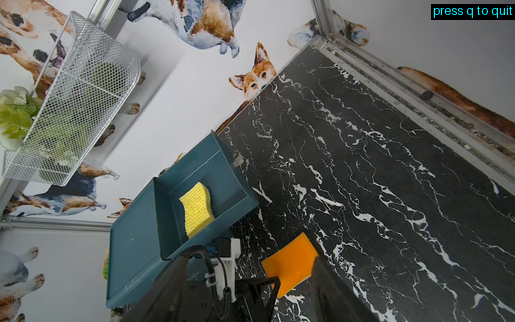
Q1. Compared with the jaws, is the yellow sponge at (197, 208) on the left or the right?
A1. left

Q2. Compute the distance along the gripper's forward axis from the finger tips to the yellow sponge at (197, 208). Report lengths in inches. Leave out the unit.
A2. 9.7

